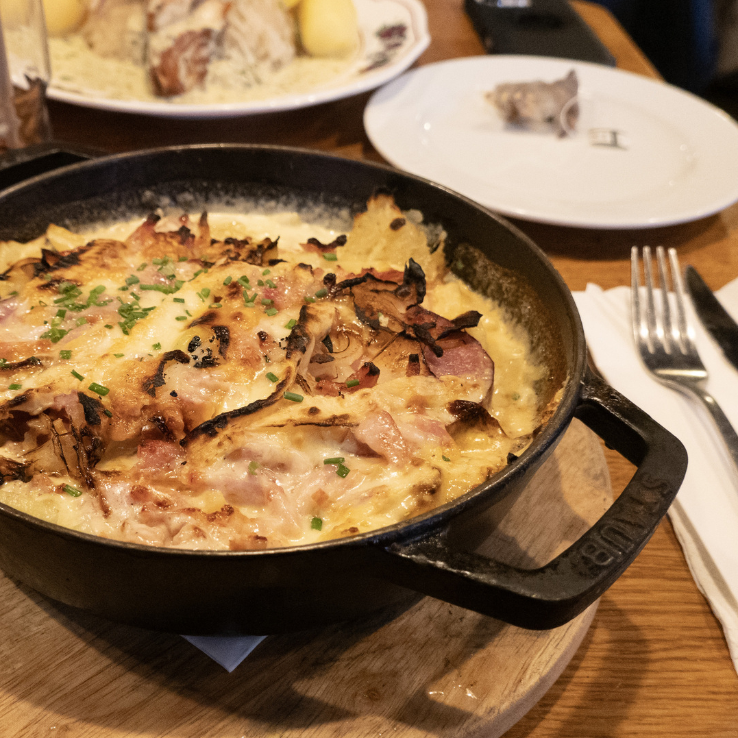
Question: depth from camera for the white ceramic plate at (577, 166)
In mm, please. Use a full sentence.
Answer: The white ceramic plate at (577, 166) is at a depth of 478 mm.

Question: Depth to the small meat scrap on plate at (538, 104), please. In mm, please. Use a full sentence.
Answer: By my estimate, the small meat scrap on plate at (538, 104) is 492 mm from the camera.

